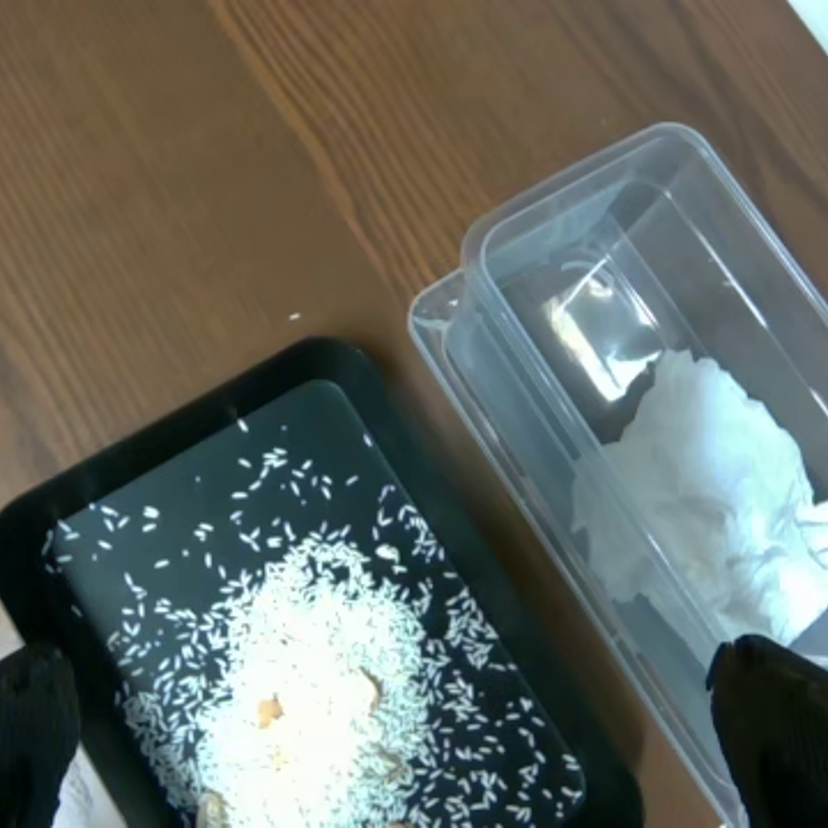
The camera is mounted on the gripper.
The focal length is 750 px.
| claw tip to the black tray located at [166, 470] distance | 29.4 centimeters |
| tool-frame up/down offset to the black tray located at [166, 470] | down 11.4 centimeters |
